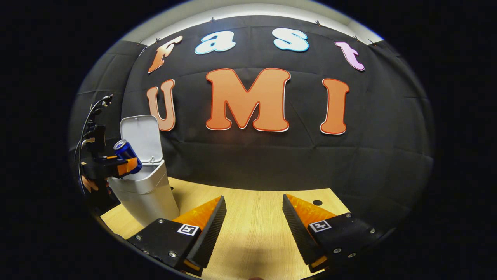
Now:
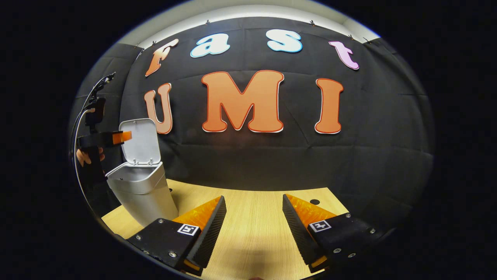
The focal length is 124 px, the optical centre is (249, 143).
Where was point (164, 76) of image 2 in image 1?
[168, 72]
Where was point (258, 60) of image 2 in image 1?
[264, 58]
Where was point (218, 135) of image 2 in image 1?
[222, 133]
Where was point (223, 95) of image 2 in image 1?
[228, 92]
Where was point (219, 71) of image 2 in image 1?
[224, 68]
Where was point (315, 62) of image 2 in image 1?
[321, 62]
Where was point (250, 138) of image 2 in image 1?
[254, 137]
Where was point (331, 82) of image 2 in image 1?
[337, 82]
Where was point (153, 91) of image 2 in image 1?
[155, 88]
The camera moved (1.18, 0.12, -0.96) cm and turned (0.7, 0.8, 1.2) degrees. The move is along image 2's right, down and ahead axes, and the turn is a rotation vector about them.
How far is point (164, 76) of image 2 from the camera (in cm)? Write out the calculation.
Same point in image 1: (168, 72)
Lens distortion: too large to triangulate
Depth ~ 48.6 cm
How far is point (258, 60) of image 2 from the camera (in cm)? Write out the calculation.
Same point in image 1: (264, 58)
Lens distortion: too large to triangulate
Depth ~ 43.7 cm
